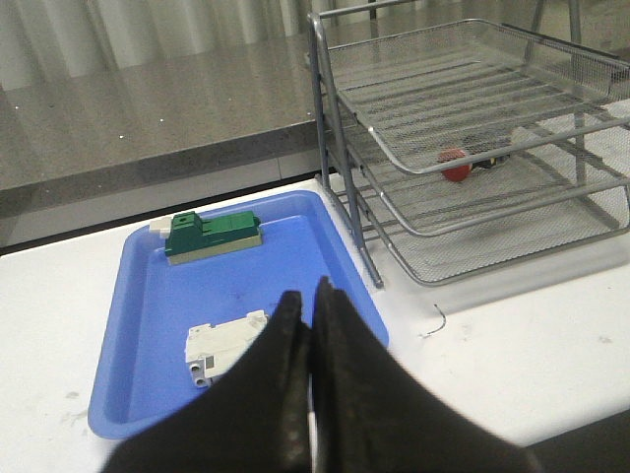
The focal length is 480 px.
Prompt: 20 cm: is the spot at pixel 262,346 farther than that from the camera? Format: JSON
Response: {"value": false}

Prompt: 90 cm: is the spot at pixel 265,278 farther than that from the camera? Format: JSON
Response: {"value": false}

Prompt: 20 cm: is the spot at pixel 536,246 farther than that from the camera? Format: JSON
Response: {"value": true}

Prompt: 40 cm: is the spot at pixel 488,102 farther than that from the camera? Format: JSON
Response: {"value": true}

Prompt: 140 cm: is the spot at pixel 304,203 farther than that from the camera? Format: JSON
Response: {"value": false}

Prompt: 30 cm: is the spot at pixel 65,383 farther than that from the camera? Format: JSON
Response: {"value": true}

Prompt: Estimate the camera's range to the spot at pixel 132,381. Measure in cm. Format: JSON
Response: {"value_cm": 45.2}

